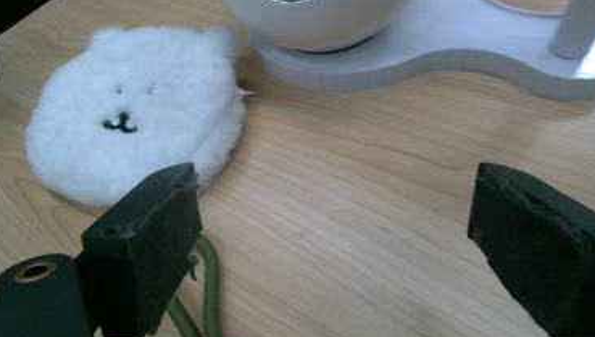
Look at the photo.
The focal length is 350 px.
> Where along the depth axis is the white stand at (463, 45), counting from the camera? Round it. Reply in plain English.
Maybe 21 centimetres.
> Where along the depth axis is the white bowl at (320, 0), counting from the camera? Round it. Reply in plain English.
Maybe 17 centimetres.
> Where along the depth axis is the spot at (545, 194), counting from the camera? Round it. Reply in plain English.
Maybe 7 centimetres.
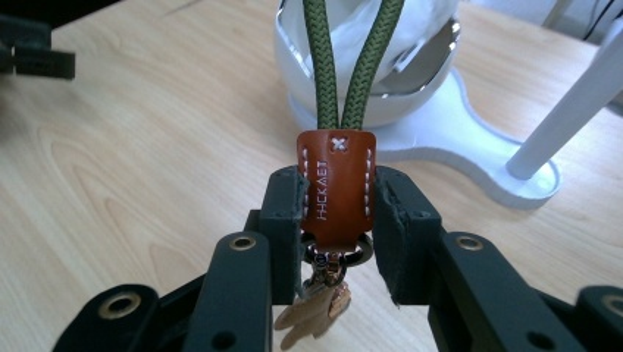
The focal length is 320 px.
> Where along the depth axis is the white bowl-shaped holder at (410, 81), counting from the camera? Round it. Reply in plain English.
Maybe 22 centimetres.
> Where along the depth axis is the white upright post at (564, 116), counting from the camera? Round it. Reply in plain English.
Maybe 20 centimetres.
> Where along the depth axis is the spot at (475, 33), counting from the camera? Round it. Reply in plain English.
Maybe 38 centimetres.
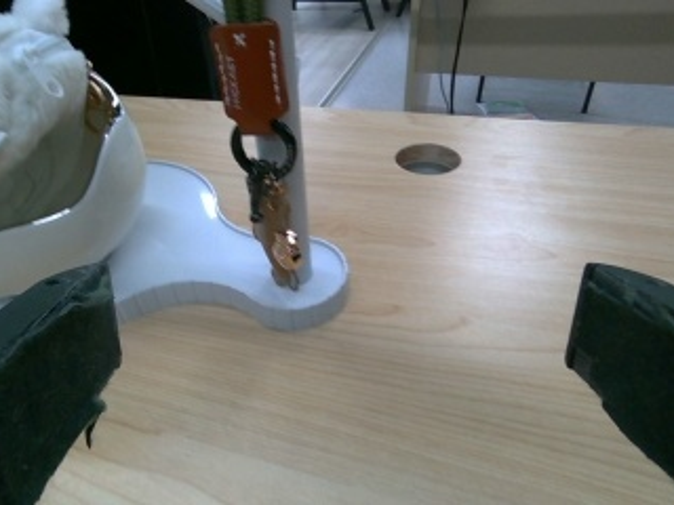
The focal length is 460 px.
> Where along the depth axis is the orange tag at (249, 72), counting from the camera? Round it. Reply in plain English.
Maybe 16 centimetres.
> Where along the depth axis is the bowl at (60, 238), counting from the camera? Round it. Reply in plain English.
Maybe 20 centimetres.
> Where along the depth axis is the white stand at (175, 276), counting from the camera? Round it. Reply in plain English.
Maybe 24 centimetres.
